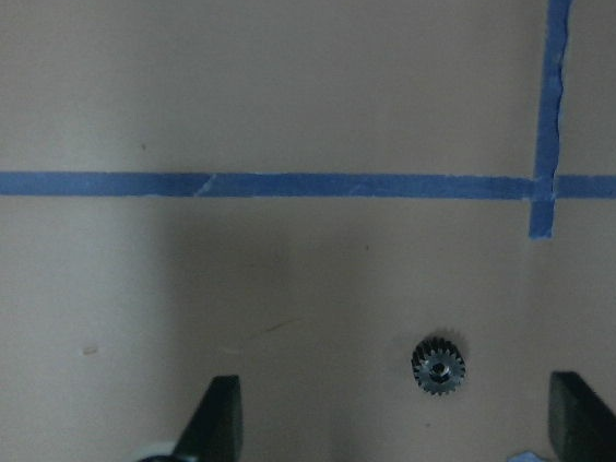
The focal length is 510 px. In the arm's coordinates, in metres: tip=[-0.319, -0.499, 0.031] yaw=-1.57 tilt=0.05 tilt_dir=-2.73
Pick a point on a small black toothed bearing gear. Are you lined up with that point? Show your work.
Small black toothed bearing gear: pixel (438, 363)
Spot straight below the gripper: (379, 313)
Offset right in the picture: about 0.024 m
Offset up in the picture: about -0.020 m
Picture right, in the arm's axes = (cos(yaw), sin(yaw)) = (cos(-1.57), sin(-1.57)) = (0.001, -1.000)
Picture up, in the arm's axes = (-sin(yaw), cos(yaw)) = (1.000, 0.001)
Move = offset right * picture right + offset up * picture up = 0.024 * (0.001, -1.000) + (-0.020) * (1.000, 0.001) = (-0.020, -0.024) m
Target = tip + move = (-0.319, -0.499) + (-0.020, -0.024) = (-0.339, -0.523) m
Distance to move = sqrt((-0.020)^2 + (-0.024)^2) = 0.031 m
Lined up (within 0.02 m)? 0.031 >= 0.02, so no
